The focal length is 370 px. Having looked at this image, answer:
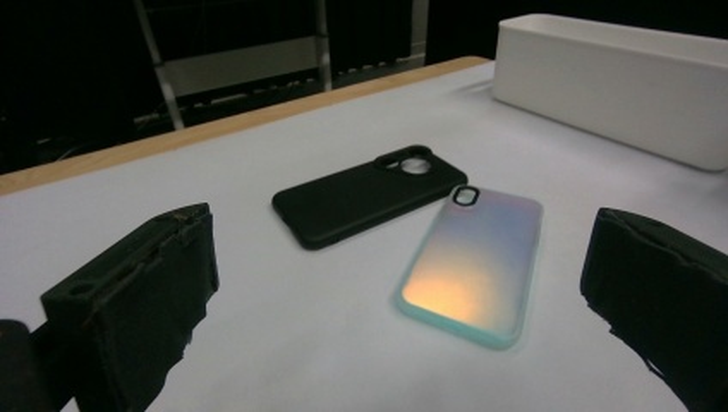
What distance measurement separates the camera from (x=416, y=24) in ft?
8.801

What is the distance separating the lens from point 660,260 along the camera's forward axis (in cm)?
6.7

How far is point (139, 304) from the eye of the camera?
6.1 centimetres

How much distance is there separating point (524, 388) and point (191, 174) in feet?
1.075

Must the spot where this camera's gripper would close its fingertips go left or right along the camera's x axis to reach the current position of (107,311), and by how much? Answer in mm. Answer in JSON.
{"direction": "left", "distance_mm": 47}

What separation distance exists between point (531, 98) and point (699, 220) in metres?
0.225

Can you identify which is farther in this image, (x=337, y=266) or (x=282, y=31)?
(x=282, y=31)

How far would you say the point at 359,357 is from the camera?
0.204m

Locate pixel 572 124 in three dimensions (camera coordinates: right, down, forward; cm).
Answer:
(24.2, -9.5, 43.0)

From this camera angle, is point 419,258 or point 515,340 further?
point 419,258

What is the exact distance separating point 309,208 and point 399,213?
0.072m

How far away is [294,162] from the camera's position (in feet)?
1.238

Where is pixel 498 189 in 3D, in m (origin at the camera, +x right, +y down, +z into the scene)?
(0.121, -0.015, 0.335)

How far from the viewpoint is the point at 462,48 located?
1345 mm

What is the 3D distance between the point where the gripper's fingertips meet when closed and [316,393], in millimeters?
120

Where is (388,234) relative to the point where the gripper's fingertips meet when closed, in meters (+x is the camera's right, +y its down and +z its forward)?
(0.009, 0.014, 0.174)

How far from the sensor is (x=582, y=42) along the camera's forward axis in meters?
0.383

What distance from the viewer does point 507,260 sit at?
25.6 centimetres

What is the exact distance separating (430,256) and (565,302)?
0.089 meters

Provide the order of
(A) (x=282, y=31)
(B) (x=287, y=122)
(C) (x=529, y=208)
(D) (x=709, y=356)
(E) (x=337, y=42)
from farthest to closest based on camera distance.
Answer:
1. (E) (x=337, y=42)
2. (A) (x=282, y=31)
3. (B) (x=287, y=122)
4. (C) (x=529, y=208)
5. (D) (x=709, y=356)

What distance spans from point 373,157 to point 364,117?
0.339 ft

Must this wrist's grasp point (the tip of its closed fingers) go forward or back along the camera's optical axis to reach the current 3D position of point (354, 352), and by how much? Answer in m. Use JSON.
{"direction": "forward", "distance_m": 0.093}

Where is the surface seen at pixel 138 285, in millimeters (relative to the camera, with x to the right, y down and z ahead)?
(-37, 13, 61)

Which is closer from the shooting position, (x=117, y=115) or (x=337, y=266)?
(x=337, y=266)

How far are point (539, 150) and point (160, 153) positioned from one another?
40.4 centimetres

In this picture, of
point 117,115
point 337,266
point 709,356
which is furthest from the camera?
point 117,115

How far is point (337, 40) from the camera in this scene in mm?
2404
